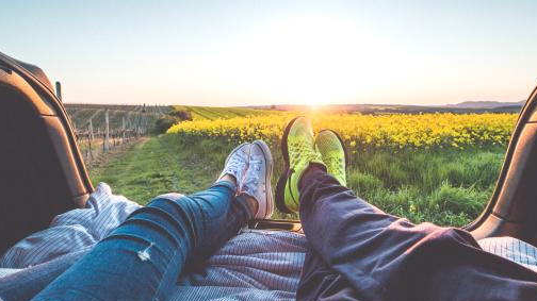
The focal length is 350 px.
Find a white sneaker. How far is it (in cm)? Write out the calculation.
Location: (260, 179)
Endpoints: (258, 140), (261, 218)
Size in pixels = √((261 - 258)² + (218 - 140)²) = 78 px
Actual size ≈ 22.6 cm
Depth = focal length × actual size / size in pixels = 350 × 22.6 / 78 = 101.4 cm
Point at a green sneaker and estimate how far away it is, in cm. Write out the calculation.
Location: (295, 162)
Endpoints: (286, 212), (304, 117)
Size in pixels = √((304 - 286)² + (212 - 117)²) = 97 px
Actual size ≈ 29.8 cm
Depth = focal length × actual size / size in pixels = 350 × 29.8 / 97 = 107.5 cm
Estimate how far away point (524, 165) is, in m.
0.686
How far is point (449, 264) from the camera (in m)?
0.490
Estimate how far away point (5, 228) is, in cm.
73.5
